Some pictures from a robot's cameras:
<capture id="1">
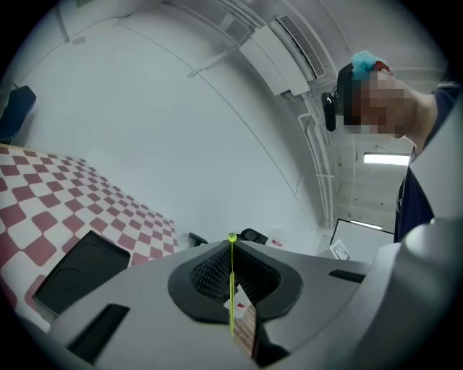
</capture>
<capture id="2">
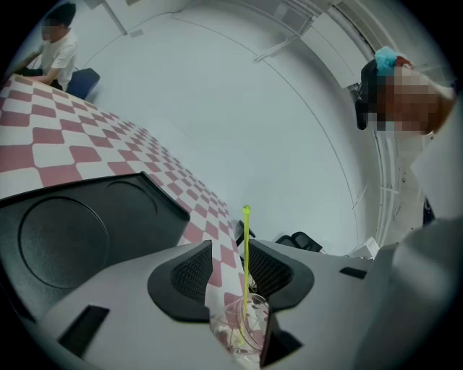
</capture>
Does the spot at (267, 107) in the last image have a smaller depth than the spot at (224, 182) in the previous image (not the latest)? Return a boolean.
true

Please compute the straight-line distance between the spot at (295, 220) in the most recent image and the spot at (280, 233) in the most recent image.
approximately 0.228 m

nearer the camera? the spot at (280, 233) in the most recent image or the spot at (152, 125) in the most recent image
the spot at (152, 125) in the most recent image

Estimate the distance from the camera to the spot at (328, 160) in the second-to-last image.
approximately 1.653 m

